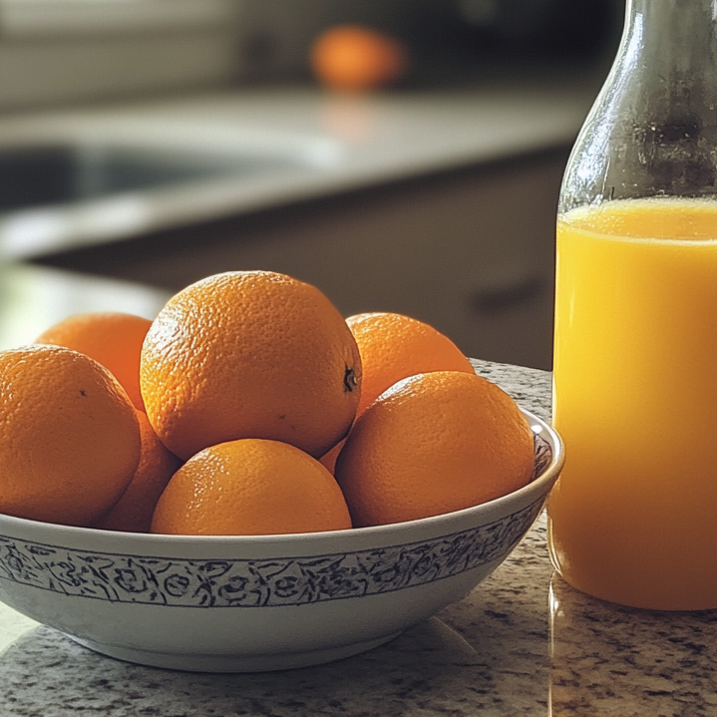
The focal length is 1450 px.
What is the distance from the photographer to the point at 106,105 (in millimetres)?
3089

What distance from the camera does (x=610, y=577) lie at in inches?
26.3

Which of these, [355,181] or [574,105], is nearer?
[355,181]

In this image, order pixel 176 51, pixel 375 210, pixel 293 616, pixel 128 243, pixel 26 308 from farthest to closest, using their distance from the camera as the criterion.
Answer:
pixel 176 51
pixel 375 210
pixel 128 243
pixel 26 308
pixel 293 616

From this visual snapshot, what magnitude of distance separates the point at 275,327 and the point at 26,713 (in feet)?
0.59

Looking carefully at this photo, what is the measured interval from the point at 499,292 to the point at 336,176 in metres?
0.55

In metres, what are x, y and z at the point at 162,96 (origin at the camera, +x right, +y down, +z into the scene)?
(-0.44, -0.59, 3.23)

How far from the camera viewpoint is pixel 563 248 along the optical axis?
2.20ft

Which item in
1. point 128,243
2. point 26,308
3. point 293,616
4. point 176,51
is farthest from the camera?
point 176,51

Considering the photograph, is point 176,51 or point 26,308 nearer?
point 26,308

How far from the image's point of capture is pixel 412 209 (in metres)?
2.32

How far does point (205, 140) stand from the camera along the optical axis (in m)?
2.62

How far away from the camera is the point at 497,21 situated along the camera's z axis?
13.0ft

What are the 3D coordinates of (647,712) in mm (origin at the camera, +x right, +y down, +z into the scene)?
(112, 137, 562)

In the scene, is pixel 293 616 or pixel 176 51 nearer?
pixel 293 616

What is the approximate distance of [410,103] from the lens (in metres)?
3.12

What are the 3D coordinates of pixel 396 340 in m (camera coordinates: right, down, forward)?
(0.02, -0.01, 0.68)

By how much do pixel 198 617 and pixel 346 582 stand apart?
0.06 meters

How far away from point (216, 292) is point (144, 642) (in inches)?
5.8

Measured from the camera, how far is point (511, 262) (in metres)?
2.61

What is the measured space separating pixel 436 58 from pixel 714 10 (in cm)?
344

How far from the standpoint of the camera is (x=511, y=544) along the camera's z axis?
1.95ft

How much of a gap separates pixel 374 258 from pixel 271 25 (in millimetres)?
1462
